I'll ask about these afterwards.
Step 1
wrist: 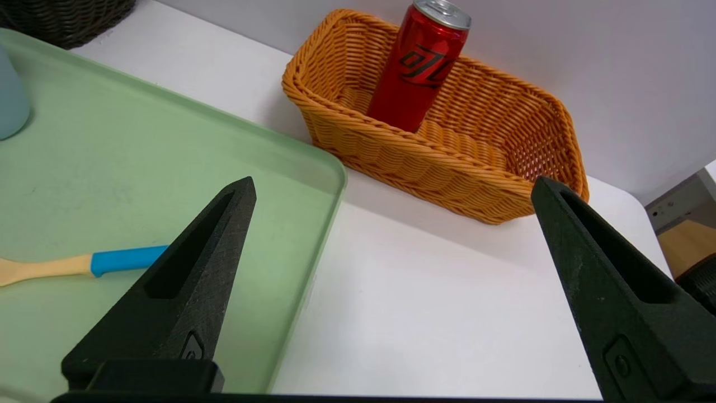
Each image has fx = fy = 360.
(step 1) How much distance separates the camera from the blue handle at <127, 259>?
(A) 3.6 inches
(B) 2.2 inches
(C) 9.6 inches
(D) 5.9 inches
(C)
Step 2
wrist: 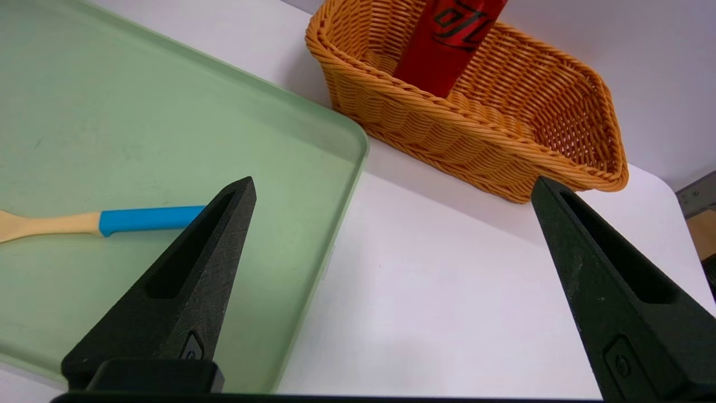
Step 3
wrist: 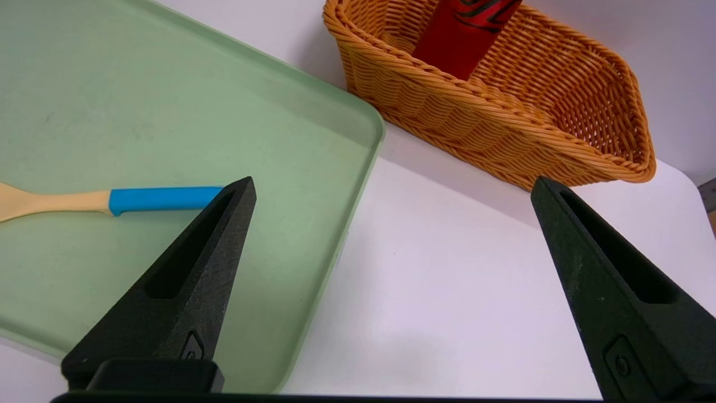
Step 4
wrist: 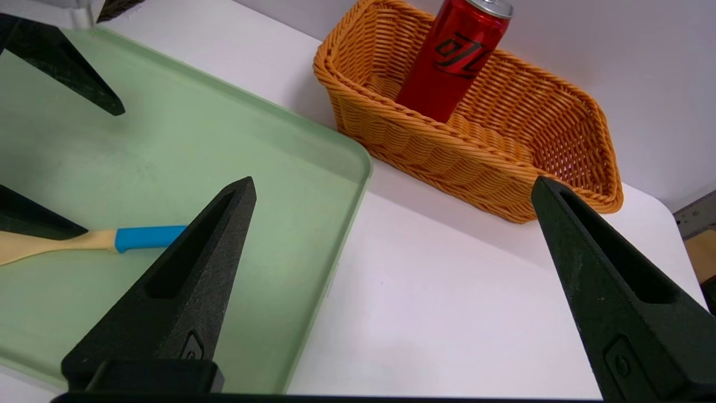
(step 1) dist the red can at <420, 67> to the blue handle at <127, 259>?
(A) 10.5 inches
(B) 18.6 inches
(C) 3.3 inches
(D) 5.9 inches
(A)
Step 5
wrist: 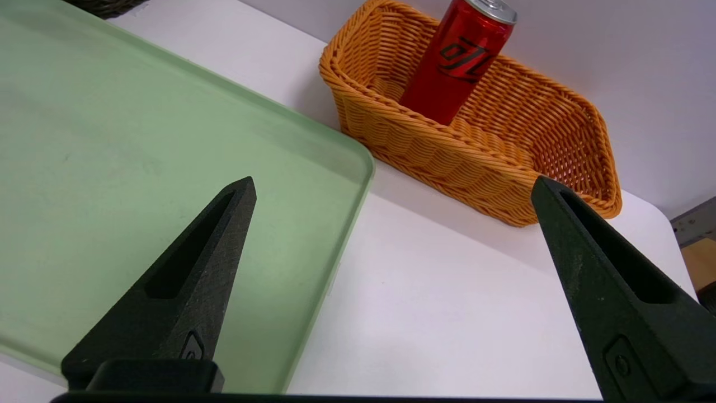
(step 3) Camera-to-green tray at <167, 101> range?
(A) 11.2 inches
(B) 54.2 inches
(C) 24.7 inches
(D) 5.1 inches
(A)
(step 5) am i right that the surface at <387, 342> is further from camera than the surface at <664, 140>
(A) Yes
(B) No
(B)
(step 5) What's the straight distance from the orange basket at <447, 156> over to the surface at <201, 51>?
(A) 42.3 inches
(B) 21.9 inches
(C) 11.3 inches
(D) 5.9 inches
(C)
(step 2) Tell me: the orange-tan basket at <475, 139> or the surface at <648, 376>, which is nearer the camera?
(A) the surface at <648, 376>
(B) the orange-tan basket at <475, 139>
(A)
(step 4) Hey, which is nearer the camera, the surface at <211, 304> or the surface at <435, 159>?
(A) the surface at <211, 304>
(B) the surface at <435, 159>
(A)
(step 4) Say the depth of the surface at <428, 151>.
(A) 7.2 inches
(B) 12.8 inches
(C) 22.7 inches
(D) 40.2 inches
(B)
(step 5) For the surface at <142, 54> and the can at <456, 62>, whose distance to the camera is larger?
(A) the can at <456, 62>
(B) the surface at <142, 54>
(B)
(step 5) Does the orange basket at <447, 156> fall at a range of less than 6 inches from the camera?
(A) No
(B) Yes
(A)
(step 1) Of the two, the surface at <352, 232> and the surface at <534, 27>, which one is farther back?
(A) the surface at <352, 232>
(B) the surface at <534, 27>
(B)
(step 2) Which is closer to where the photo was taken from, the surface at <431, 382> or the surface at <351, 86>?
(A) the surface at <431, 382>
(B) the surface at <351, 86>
(A)
